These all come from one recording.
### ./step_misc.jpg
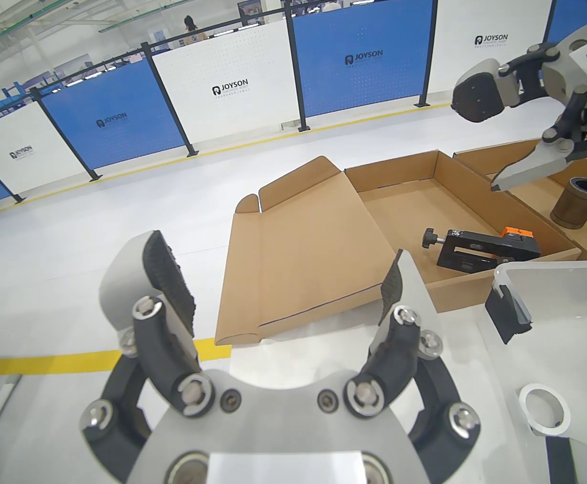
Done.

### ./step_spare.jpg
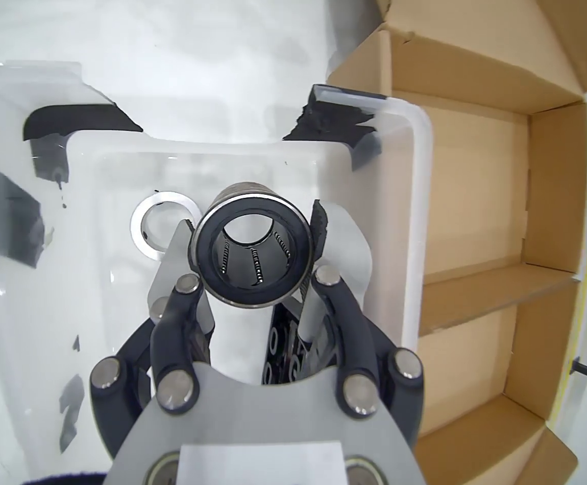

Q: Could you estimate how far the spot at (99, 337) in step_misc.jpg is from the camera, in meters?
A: 1.05 m
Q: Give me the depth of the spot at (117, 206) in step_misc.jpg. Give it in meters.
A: 2.00 m
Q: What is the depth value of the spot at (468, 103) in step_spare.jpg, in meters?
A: 0.27 m
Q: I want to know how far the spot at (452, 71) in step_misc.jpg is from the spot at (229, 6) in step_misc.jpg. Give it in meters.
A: 2.69 m
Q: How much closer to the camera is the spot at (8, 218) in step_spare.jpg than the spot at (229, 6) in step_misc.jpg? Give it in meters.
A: 2.35 m
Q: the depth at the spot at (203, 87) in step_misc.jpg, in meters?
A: 2.31 m
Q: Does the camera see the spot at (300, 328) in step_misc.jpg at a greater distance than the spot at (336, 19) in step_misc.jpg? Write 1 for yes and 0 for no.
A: 0
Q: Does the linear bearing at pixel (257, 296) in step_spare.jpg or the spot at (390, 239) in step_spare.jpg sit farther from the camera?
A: The spot at (390, 239) in step_spare.jpg
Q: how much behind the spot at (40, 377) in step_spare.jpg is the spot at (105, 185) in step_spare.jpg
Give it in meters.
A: 0.05 m
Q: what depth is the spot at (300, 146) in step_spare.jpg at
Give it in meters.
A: 0.20 m
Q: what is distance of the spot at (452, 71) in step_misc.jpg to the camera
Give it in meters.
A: 2.51 m
